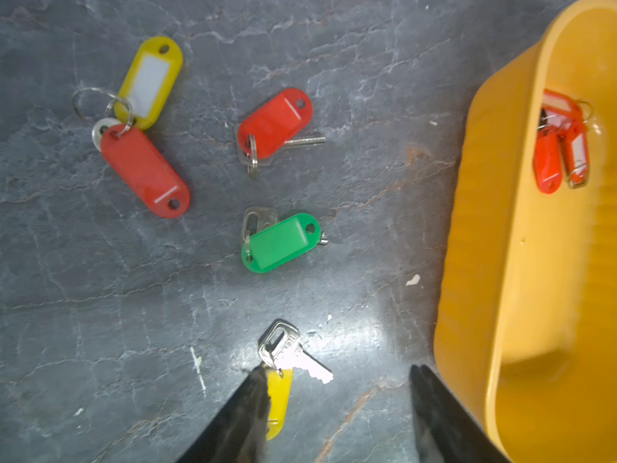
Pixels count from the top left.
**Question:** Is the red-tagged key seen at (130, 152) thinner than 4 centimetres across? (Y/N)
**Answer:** Y.

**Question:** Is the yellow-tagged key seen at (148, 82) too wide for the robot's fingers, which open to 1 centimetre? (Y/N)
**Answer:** Y.

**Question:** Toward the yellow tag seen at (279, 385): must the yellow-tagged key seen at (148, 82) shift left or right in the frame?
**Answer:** Right.

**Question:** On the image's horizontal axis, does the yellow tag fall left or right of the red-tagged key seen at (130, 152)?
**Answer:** Right.

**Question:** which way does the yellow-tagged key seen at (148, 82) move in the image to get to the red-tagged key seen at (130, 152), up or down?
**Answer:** Down.

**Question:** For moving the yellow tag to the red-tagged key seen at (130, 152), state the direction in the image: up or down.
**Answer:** Up.

